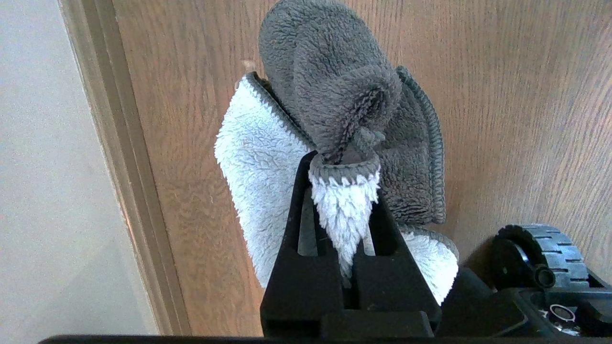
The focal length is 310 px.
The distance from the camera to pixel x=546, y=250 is 39 cm.
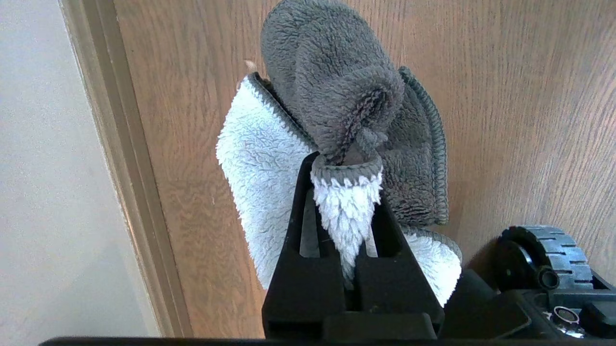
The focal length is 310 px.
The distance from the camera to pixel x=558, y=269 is 37 cm.
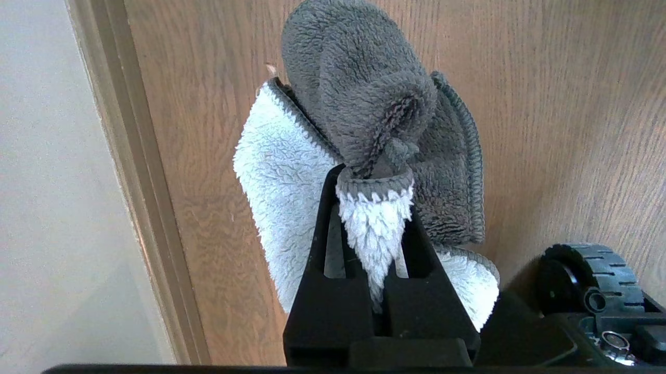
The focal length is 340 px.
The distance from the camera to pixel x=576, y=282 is 40 cm.
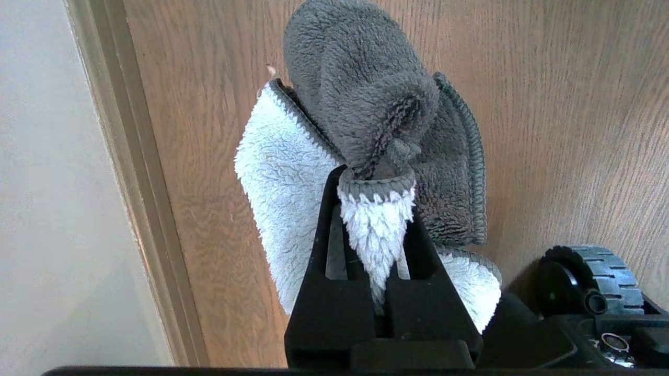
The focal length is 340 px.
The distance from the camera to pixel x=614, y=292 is 37 cm.
